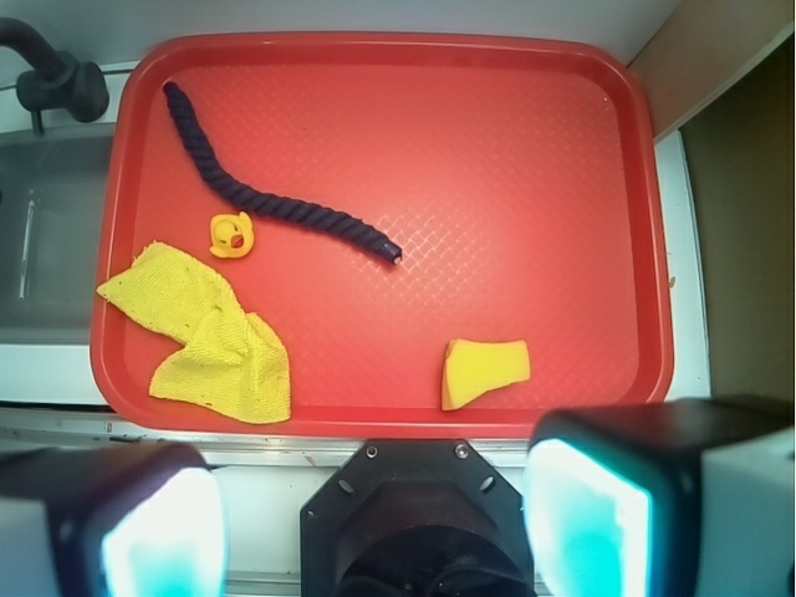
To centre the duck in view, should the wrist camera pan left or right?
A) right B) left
B) left

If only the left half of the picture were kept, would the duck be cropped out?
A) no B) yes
A) no

